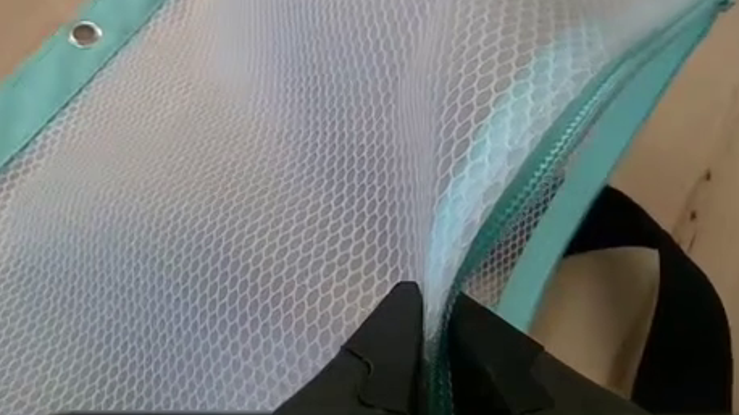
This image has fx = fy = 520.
Which is nearer to us in this shot, pixel 610,251 or pixel 120,100?

pixel 120,100

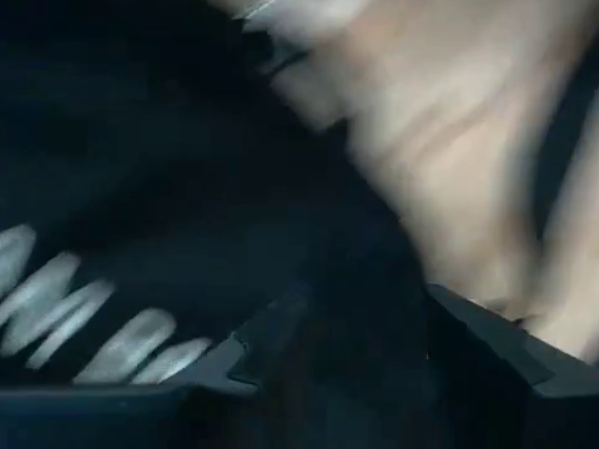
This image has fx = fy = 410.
Which is nearer to us in this shot, pixel 91,35 or pixel 406,323?

pixel 91,35

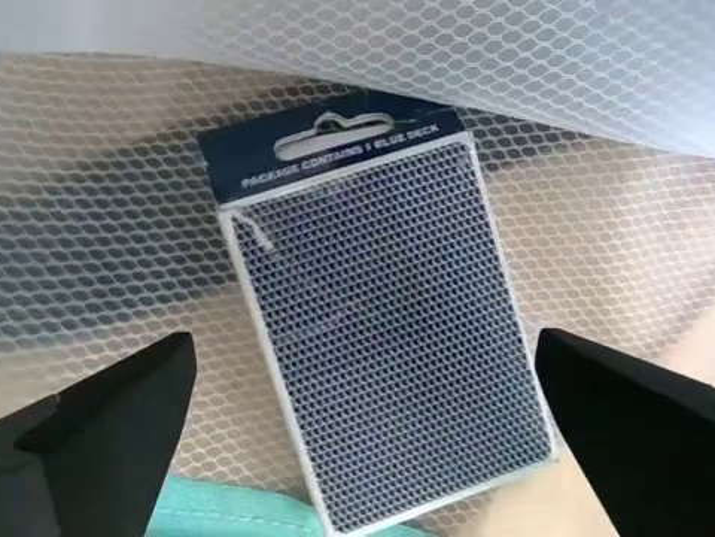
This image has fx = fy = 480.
Which is nearer to us in this shot, pixel 644,467 or pixel 632,112?

pixel 644,467

